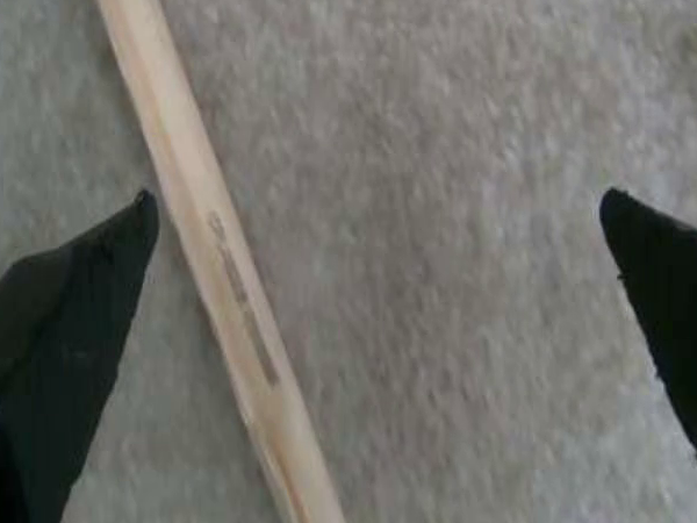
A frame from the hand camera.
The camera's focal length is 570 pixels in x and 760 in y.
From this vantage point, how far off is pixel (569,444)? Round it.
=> 17 cm
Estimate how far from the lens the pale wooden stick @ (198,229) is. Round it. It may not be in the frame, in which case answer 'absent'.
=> 14 cm
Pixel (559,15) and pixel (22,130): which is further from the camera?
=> pixel (559,15)
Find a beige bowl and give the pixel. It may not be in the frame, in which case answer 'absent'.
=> absent
